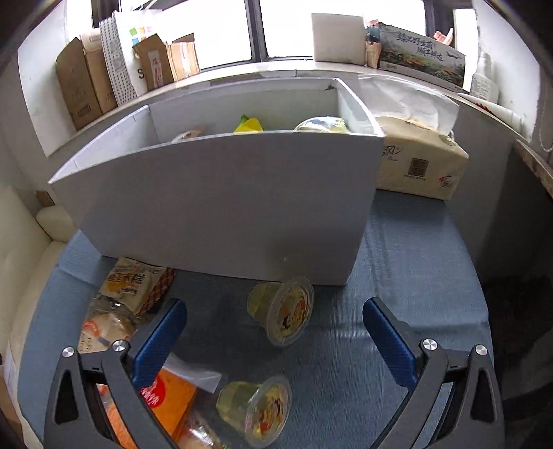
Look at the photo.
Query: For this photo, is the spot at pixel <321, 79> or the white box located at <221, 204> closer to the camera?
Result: Going with the white box located at <221, 204>.
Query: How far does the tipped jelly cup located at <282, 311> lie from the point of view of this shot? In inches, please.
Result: Its depth is about 4.8 in.
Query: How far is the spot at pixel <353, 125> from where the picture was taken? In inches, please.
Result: Roughly 5.1 in from the viewpoint.
